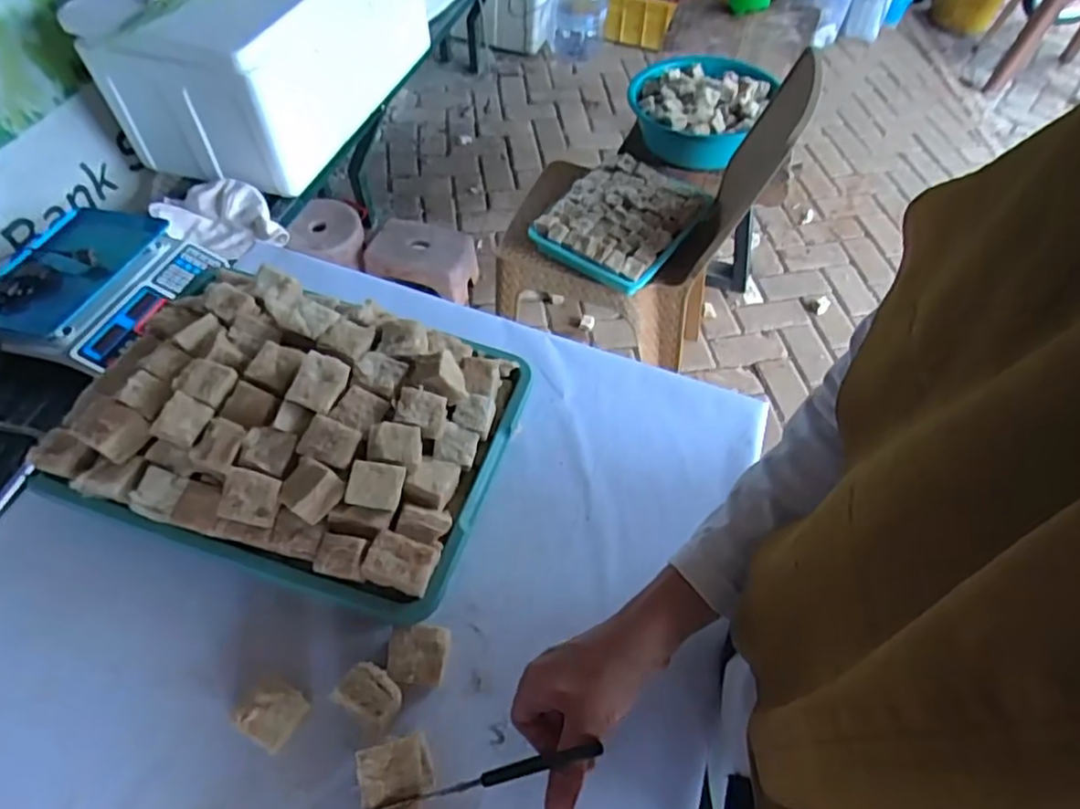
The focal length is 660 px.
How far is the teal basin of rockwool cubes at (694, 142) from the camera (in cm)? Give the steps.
Edges: (628, 87), (777, 86)
Actual size ~ 35.6 cm
Apparent size = sqrt((777 - 628)**2 + (87 - 86)**2) = 149 px
Distance = focal length * actual size / apparent size = 660 * 35.6 / 149 = 157.7 cm
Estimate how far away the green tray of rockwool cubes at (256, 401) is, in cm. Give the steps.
Edges: (85, 388), (470, 531)
Actual size ~ 34.6 cm
Apparent size = sqrt((470 - 85)**2 + (531 - 388)**2) = 411 px
Distance = focal length * actual size / apparent size = 660 * 34.6 / 411 = 55.6 cm
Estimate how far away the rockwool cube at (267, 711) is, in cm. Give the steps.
Edges: (293, 686), (251, 739)
Actual size ~ 4.8 cm
Apparent size = sqrt((293 - 251)**2 + (739 - 686)**2) = 68 px
Distance = focal length * actual size / apparent size = 660 * 4.8 / 68 = 46.6 cm
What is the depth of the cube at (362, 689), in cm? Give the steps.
Edges: (343, 677), (399, 710)
Actual size ~ 4.6 cm
Apparent size = sqrt((399 - 343)**2 + (710 - 677)**2) = 65 px
Distance = focal length * actual size / apparent size = 660 * 4.6 / 65 = 46.7 cm
